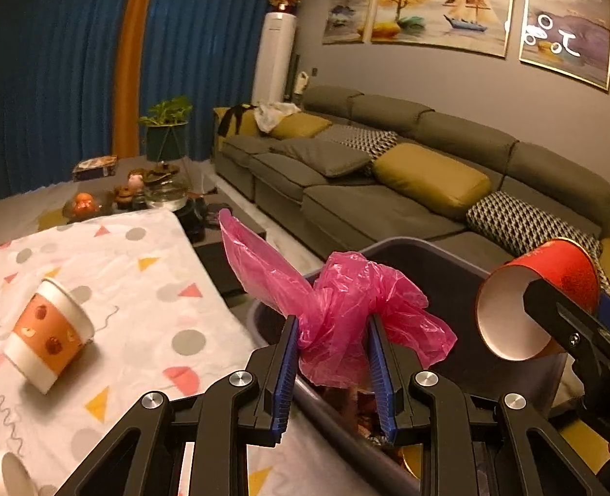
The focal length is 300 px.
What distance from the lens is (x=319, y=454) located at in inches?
6.61

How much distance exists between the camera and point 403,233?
3.677ft

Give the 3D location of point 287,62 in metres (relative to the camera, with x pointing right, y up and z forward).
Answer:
(-0.229, 1.969, 2.712)

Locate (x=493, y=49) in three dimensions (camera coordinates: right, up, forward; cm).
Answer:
(114.1, 126.4, 126.4)

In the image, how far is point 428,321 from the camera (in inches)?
4.78

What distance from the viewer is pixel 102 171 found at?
4.094ft

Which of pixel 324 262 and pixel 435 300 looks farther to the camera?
pixel 324 262

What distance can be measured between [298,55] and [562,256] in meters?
3.46

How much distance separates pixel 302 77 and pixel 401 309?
129.38 inches

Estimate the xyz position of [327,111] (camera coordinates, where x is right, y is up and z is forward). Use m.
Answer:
(0.169, 1.167, 2.343)

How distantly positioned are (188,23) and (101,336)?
318.3 cm

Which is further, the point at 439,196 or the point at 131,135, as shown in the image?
the point at 131,135

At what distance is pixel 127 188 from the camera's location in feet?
3.32

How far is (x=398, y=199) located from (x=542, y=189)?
0.81 m

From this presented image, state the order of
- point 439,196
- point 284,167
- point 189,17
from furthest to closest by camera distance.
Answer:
point 189,17
point 284,167
point 439,196

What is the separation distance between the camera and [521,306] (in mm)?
115

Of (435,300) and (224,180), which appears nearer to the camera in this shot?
(435,300)

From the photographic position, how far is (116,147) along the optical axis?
7.750 ft

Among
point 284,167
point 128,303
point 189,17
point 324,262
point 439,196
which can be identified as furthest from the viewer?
point 189,17

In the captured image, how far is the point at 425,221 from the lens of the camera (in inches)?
49.95

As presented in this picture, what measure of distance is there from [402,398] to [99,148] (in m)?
3.19

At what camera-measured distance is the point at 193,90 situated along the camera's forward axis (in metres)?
2.60

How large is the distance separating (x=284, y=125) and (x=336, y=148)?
2.423 feet
